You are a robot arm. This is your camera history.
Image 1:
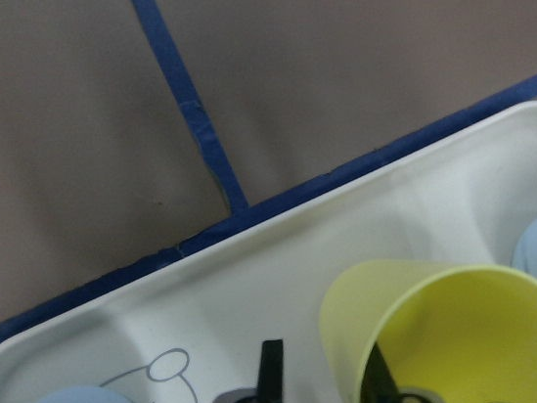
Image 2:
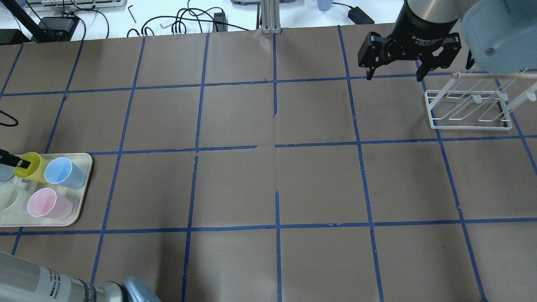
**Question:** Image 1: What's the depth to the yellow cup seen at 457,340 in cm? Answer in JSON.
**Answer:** {"result_cm": 19.5}

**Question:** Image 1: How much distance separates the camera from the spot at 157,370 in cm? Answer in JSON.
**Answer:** {"result_cm": 20.5}

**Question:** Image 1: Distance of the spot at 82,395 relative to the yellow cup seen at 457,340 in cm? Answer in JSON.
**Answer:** {"result_cm": 16.3}

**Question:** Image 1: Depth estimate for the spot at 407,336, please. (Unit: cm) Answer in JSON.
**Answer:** {"result_cm": 20.9}

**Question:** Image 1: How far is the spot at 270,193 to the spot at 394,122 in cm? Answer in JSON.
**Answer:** {"result_cm": 7.0}

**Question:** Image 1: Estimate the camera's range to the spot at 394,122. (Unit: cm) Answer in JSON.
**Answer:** {"result_cm": 21.8}

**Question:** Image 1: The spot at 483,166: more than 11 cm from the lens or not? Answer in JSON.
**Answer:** {"result": true}

